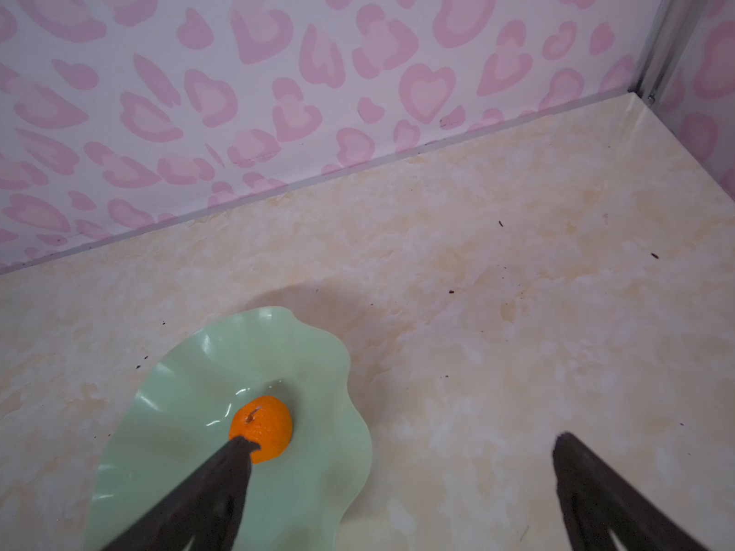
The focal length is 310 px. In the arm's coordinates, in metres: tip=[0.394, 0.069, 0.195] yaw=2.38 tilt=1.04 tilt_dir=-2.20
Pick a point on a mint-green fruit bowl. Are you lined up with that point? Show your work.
Mint-green fruit bowl: at (256, 354)
Where the gripper would land if it went straight down: (450, 469)
Error right in the image ≈ -0.170 m
Error up in the image ≈ 0.090 m
Image right, in the arm's axes = (cos(yaw), sin(yaw)) = (cos(2.38), sin(2.38)) = (-0.724, 0.690)
Image up, in the arm's axes = (-sin(yaw), cos(yaw)) = (-0.690, -0.724)
Move = error right * image right + error up * image up = -0.170 * (-0.724, 0.690) + 0.090 * (-0.690, -0.724) = (0.061, -0.182) m
Goal = tip + move = (0.394, 0.069) + (0.061, -0.182) = (0.455, -0.113) m
Length of the move = sqrt(0.061^2 + (-0.182)^2) = 0.192 m
Lined up (within 0.02 m)? 0.192 >= 0.02, so no
